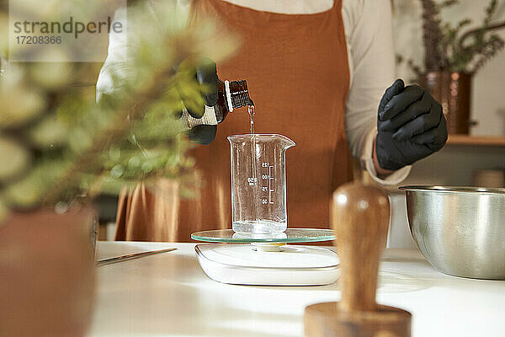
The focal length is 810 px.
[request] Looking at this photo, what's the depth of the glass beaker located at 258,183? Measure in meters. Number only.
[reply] 1.007
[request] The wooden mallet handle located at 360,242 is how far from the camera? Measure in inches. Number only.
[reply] 24.7
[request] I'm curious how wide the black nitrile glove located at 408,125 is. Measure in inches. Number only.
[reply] 4.0
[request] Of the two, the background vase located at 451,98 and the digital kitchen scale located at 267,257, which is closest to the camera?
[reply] digital kitchen scale
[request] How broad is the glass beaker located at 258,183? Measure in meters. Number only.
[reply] 0.067
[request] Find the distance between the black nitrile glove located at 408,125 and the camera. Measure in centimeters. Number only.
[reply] 114.8
